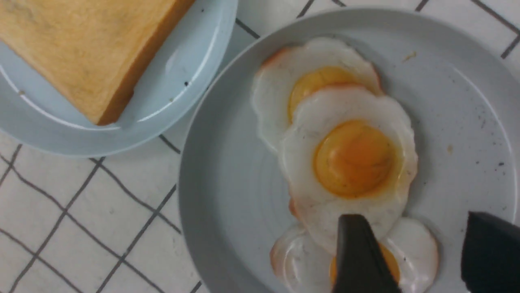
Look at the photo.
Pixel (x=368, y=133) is 2 cm above the table.
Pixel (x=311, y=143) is 2 cm above the table.
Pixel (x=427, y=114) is 0 cm above the table.
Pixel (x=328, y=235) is 2 cm above the table.
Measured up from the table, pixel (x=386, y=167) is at 2 cm.
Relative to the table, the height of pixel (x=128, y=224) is 0 cm.
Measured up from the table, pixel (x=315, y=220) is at 2 cm.
